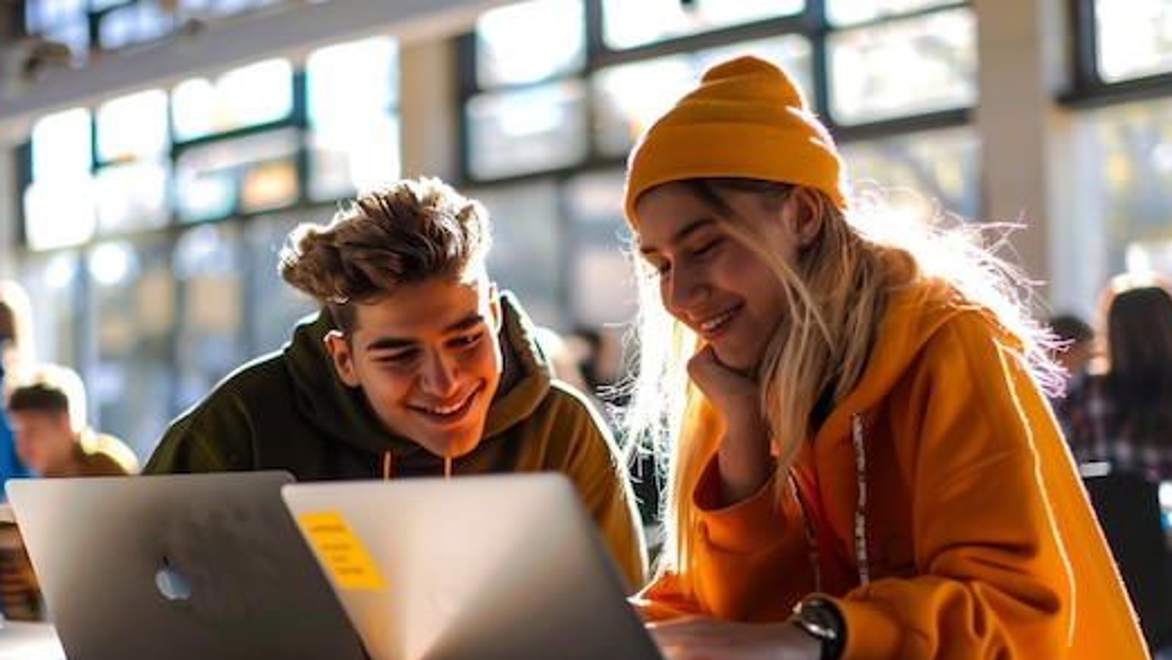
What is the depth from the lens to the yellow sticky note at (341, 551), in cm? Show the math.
Opposite edges: (316, 511), (365, 591)
Physical span across the view: about 6.8 cm
Span in the image = sqrt((365 - 316)^2 + (591 - 511)^2) = 94 px
Focal length: about 1780 px
Depth = focal length * physical span / span in the image = 1780 * 6.8 / 94 = 128.8 cm
